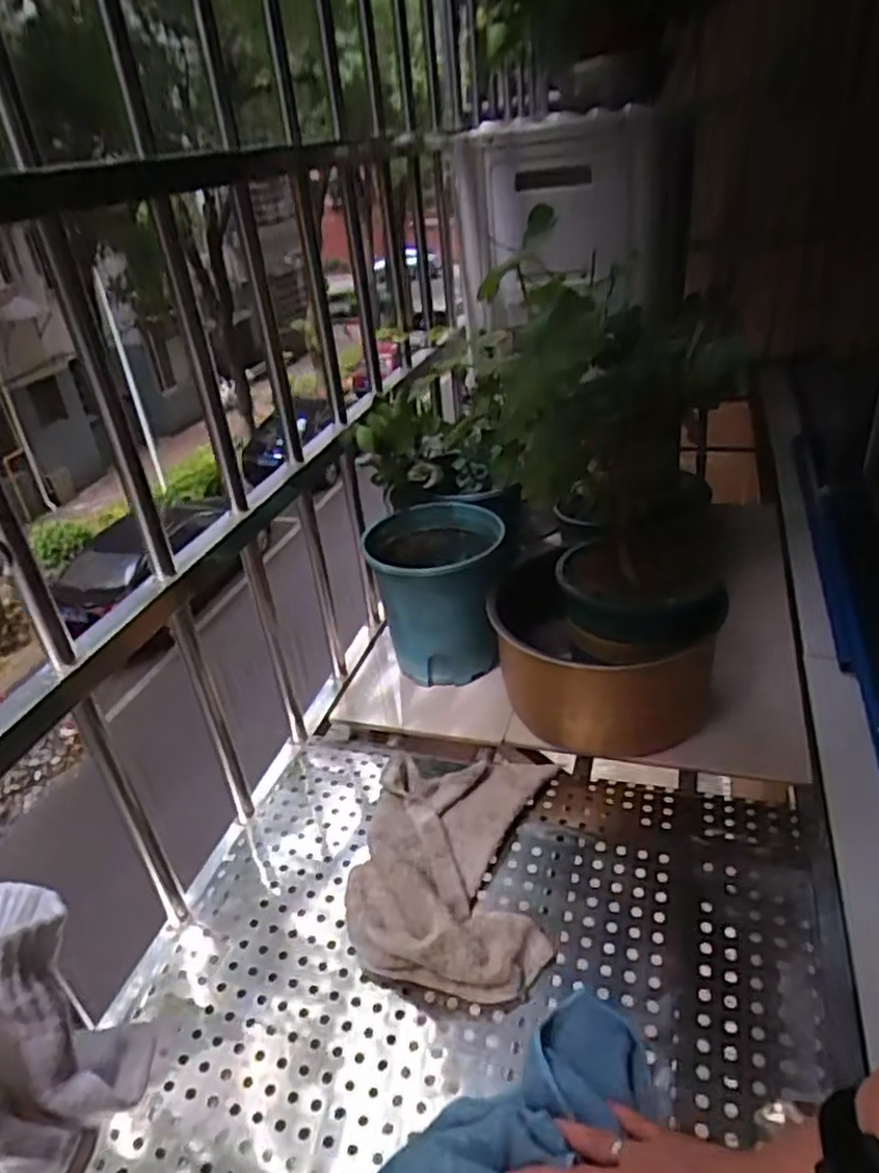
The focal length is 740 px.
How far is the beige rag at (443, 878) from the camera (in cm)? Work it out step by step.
Edge pixels: (480, 758), (480, 1005)
Actual size ≈ 21.5 cm
Apparent size = 1005 − 758 = 247 px
Depth = focal length × actual size / apparent size = 740 × 21.5 / 247 = 64.4 cm
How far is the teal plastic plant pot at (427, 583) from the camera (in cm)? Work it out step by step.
Edge pixels: (430, 502), (430, 687)
Actual size ≈ 21.9 cm
Apparent size = 687 − 502 = 185 px
Depth = focal length × actual size / apparent size = 740 × 21.9 / 185 = 87.6 cm
